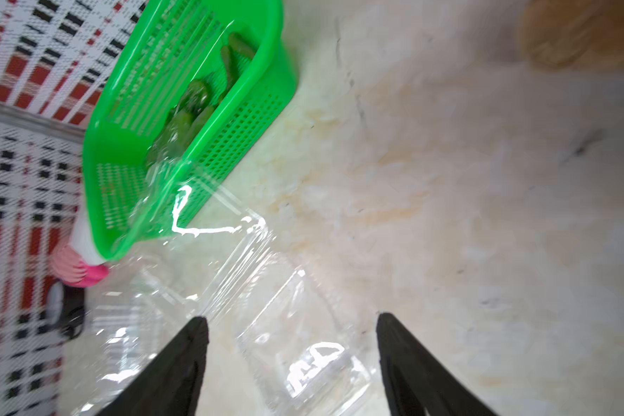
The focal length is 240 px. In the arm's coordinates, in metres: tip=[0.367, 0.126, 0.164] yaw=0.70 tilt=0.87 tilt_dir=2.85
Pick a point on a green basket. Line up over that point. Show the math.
Green basket: at (185, 27)
Spot straight below the gripper: (379, 295)
Error right in the image ≈ -0.246 m
Error up in the image ≈ 0.357 m
Image right, in the arm's axes = (cos(yaw), sin(yaw)) = (cos(0.70), sin(0.70)) = (0.765, 0.644)
Image up, in the arm's axes = (-sin(yaw), cos(yaw)) = (-0.644, 0.765)
Move = error right × image right + error up × image up = -0.246 × (0.765, 0.644) + 0.357 × (-0.644, 0.765) = (-0.418, 0.115) m
New position = tip + move = (0.367, 0.126) + (-0.418, 0.115) = (-0.051, 0.241) m
Distance to move = √((-0.418)² + 0.115²) = 0.434 m
Lined up before moving (within 0.02 m)? 0.434 ≥ 0.02, so no
